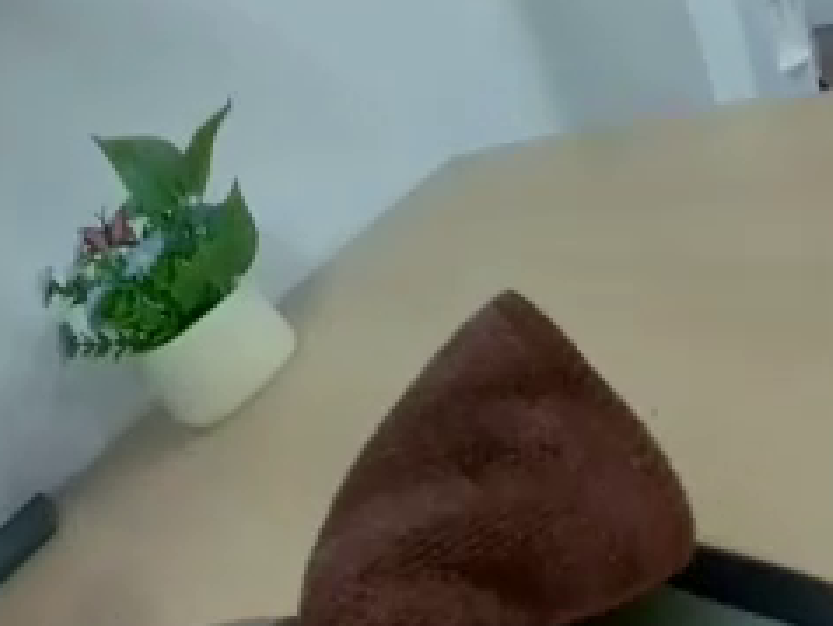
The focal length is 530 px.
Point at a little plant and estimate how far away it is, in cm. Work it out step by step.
Pixel: (162, 260)
Edge pixels: (119, 136), (170, 340)
Span in pixels = √((170 − 119)² + (340 − 136)²) = 210 px
Actual span ≈ 16.0 cm
Depth = focal length × actual span / span in pixels = 530 × 16.0 / 210 = 40.4 cm
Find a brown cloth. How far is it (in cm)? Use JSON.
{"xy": [512, 501], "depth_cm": 9.2}
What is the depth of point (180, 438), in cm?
42.9
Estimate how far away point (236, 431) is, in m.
0.396
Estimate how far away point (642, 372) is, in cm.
24.5
